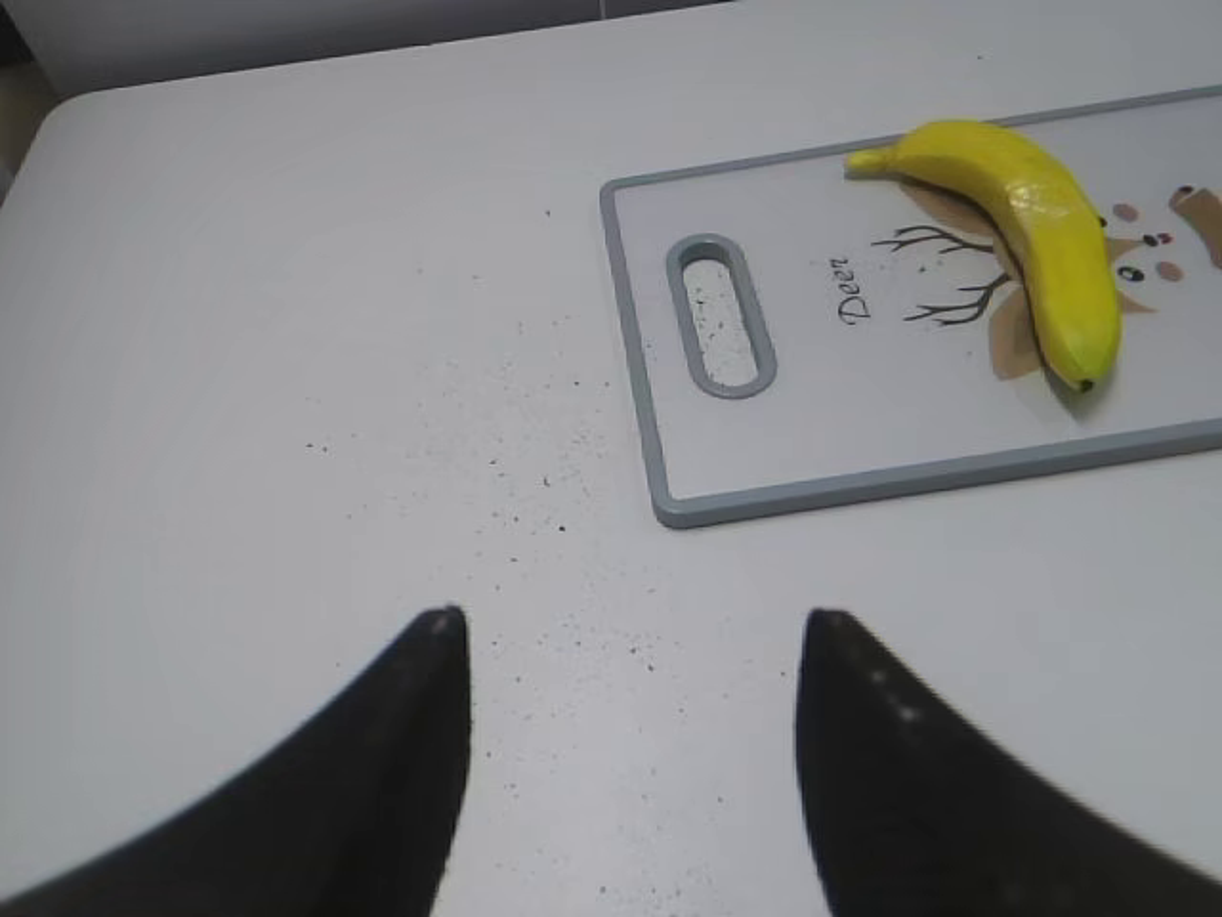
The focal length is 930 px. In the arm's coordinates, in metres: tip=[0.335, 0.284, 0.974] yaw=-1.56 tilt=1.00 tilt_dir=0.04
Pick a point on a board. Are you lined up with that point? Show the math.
Board: at (802, 430)
Where the gripper would land if lowered vertically: below the picture
Gap right in the picture ≈ 0.071 m
Gap up in the picture ≈ 0.206 m
Picture right, in the arm's axes = (cos(yaw), sin(yaw)) = (cos(-1.56), sin(-1.56)) = (0.011, -1.000)
Picture up, in the arm's axes = (-sin(yaw), cos(yaw)) = (1.000, 0.011)
Move = gap right × picture right + gap up × picture up = 0.071 × (0.011, -1.000) + 0.206 × (1.000, 0.011) = (0.207, -0.069) m
New position = tip + move = (0.335, 0.284) + (0.207, -0.069) = (0.542, 0.215) m
Length of the move = √(0.207² + (-0.069)²) = 0.218 m
Lined up (within 0.02 m)? 0.218 ≥ 0.02, so no
